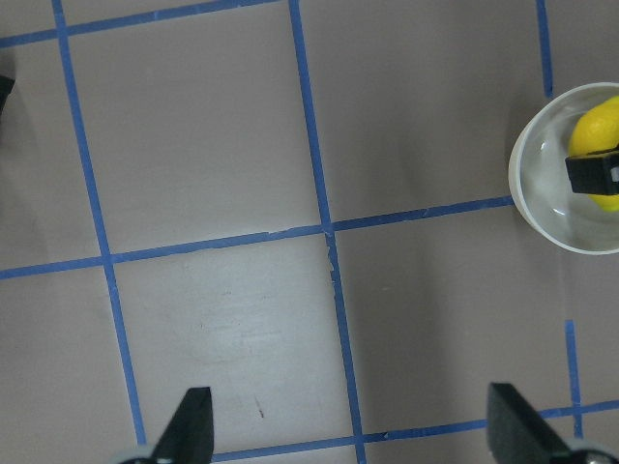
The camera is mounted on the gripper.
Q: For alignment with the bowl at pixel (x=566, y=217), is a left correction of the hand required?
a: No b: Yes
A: a
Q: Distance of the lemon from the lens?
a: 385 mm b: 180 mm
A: a
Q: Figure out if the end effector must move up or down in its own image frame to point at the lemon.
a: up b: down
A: a
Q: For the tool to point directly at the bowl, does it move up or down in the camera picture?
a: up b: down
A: a
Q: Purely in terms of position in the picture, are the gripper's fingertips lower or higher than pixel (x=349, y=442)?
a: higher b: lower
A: a
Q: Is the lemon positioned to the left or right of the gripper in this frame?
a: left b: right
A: b
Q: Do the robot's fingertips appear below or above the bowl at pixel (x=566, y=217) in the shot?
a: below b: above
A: a
